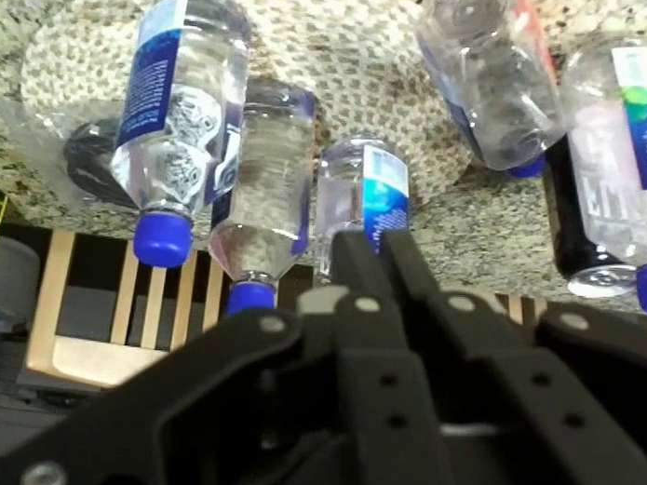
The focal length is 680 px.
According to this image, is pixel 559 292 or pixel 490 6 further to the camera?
pixel 559 292

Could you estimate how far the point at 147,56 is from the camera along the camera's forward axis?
0.39 meters

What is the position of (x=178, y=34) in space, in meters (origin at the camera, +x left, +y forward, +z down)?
(0.086, 0.392, -0.123)

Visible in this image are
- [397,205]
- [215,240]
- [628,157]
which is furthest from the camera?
[397,205]

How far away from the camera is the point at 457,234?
74.1cm

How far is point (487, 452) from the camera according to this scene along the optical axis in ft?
0.32

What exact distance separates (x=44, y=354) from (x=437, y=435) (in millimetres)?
959

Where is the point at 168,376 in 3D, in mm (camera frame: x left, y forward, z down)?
(24, 105, 21)

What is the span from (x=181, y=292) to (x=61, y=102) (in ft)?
1.95

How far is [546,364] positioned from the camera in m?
0.11

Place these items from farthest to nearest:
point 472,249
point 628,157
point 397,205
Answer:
point 472,249
point 397,205
point 628,157

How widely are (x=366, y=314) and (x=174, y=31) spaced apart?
31.6 centimetres

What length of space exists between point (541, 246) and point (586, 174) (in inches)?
12.49

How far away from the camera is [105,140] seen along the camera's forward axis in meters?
0.52

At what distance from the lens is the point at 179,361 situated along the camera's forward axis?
109 mm

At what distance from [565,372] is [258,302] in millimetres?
353

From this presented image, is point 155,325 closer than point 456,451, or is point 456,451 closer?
point 456,451

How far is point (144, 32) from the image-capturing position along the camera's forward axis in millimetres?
411

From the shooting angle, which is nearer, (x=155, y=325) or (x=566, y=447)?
(x=566, y=447)

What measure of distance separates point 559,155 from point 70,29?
1.156ft

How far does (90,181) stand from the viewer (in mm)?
596

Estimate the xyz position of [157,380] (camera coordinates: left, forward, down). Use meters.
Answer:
(0.026, 0.104, 0.021)

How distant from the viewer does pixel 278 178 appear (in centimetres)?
46.8
